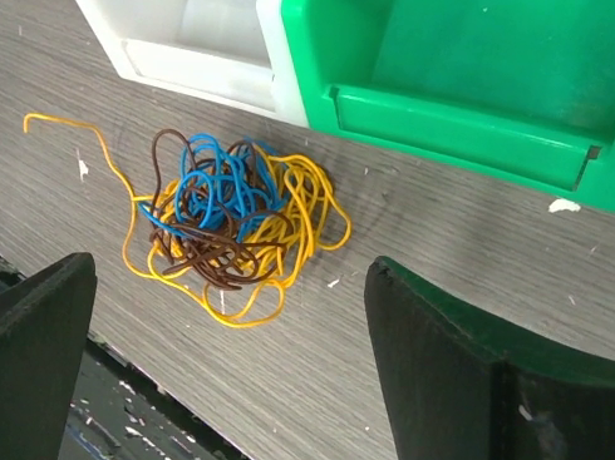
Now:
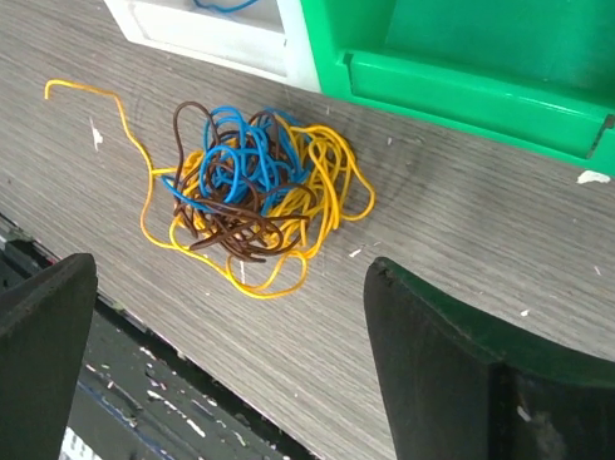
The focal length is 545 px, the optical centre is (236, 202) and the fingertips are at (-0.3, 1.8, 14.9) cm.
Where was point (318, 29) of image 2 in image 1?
[303, 62]
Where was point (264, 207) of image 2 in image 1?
[239, 233]
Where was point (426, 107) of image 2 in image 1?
[409, 139]
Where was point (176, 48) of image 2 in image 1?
[164, 83]
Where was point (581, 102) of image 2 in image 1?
[564, 133]
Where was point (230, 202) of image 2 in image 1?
[205, 227]
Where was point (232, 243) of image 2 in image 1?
[208, 270]
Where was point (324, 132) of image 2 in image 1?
[301, 161]
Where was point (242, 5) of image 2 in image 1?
[232, 43]
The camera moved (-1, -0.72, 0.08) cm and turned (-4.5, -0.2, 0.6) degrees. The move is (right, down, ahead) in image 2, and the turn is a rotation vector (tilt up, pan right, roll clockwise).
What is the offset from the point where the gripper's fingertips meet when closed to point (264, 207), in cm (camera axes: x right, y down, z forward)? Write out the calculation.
In image 1: (239, 233)
Lens distortion: small
With the camera's turn undone = (239, 233) rotated by (4.5, 0.2, -0.6) degrees = (241, 190)
Shift in x = 241 - 264 = -23 px
Pixels from centre = 241 - 236 = 5 px
Depth = (focal length * move right - pixels from centre * move ahead) / shift = (545 * (-1) - 5 * 0.08) / (-23) = (-545 - 0.4) / (-23) = -545.4 / (-23) = 23.7 cm
Right of the camera = (x - centre x) * depth / focal length = (264 - 236) * 23.7 / 545 = 1.2 cm
Down from the camera = (y - centre y) * depth / focal length = (207 - 202) * 23.7 / 545 = 0.2 cm
Offset = (right, down, depth) - fingertips = (1.2, 0.2, 23.7) - (-0.3, 1.8, 14.9) = (1.5, -1.6, 8.8) cm
Between the fingers? no
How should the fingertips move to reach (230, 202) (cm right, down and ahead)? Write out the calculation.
In image 1: (205, 227)
Lens distortion: small
With the camera's turn undone = (205, 227) rotated by (4.5, 0.2, -0.6) degrees = (207, 184)
Shift in x = 207 - 230 = -23 px
Pixels from centre = 207 - 236 = -29 px
Depth = (focal length * move right - pixels from centre * move ahead) / shift = (545 * (-1) - (-29) * 0.08) / (-23) = (-545 - (-2.32)) / (-23) = -542.68 / (-23) = 23.6 cm
Right of the camera = (x - centre x) * depth / focal length = (230 - 236) * 23.6 / 545 = -0.3 cm
Down from the camera = (y - centre y) * depth / focal length = (202 - 202) * 23.6 / 545 = 0.0 cm
Offset = (right, down, depth) - fingertips = (-0.3, 0.0, 23.6) - (-0.3, 1.8, 14.9) = (0.0, -1.8, 8.7) cm
Between the fingers? no
